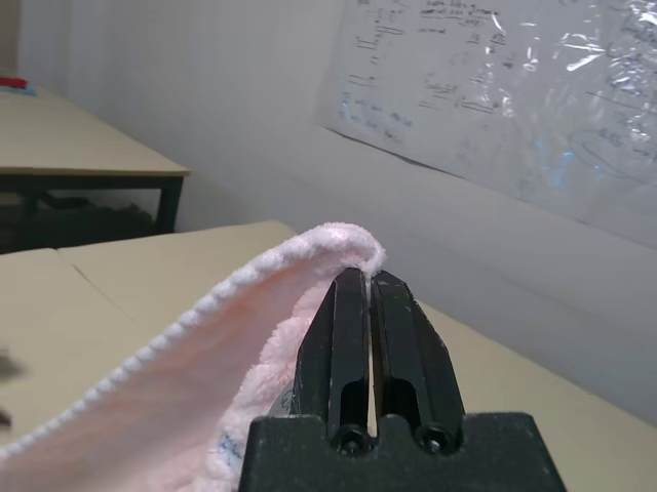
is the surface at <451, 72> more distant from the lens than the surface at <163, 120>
No
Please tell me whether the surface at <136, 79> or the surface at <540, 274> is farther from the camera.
The surface at <136, 79>
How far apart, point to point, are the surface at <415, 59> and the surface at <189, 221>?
~127 centimeters
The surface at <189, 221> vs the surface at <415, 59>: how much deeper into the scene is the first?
~74 centimeters
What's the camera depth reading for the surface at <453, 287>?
~127 centimeters
